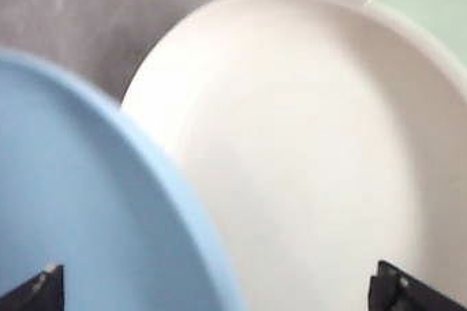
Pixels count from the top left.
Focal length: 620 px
### If I poke the blue plate located at [17, 240] on its right side, will it slide toward the centre of the photo?
no

### To get the cream-white plate located at [332, 199] centred in the shot as soon as possible, should the camera turn right or left?
right

### If the hand sits mid-frame, which side of it, right or left, has less room to spare because of the blue plate located at [17, 240]?
left

### The cream-white plate located at [332, 199] would fall on which page of a book spread, right or left, if the image is printed as-is?
right

